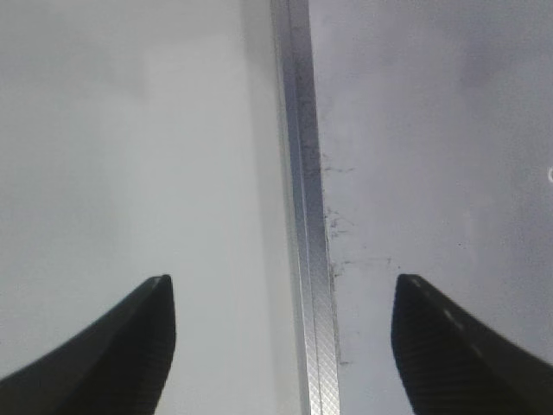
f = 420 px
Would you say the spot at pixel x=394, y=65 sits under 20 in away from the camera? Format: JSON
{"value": true}
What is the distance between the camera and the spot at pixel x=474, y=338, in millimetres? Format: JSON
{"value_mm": 84}
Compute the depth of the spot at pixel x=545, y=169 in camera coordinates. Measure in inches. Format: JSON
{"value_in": 9.6}
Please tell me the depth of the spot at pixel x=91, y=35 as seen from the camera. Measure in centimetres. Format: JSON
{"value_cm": 21.1}
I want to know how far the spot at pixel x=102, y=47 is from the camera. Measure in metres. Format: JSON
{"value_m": 0.212}
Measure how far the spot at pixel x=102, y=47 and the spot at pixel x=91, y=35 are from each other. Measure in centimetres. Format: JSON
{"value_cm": 0.8}
